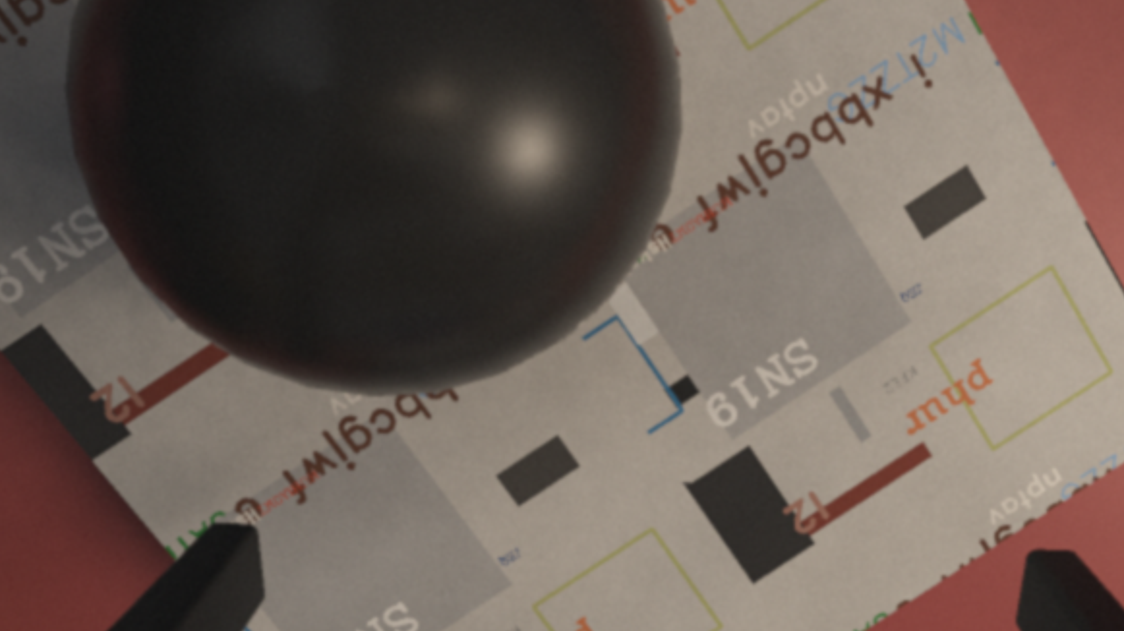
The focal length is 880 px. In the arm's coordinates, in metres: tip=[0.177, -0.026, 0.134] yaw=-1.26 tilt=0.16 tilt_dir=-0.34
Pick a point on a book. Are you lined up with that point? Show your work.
Book: at (641, 465)
Going straight down, the gripper lands at: (615, 434)
Offset right in the image ≈ 0.004 m
Offset up in the image ≈ -0.006 m
Image right, in the arm's axes = (cos(yaw), sin(yaw)) = (cos(-1.26), sin(-1.26)) = (0.306, -0.952)
Image up, in the arm's axes = (-sin(yaw), cos(yaw)) = (0.952, 0.306)
Move = offset right × image right + offset up × image up = 0.004 × (0.306, -0.952) + (-0.006) × (0.952, 0.306) = (-0.004, -0.006) m
New position = tip + move = (0.177, -0.026) + (-0.004, -0.006) = (0.173, -0.032) m
Distance to move = √((-0.004)² + (-0.006)²) = 0.007 m
Lined up (within 0.02 m)? 0.007 < 0.02, so yes
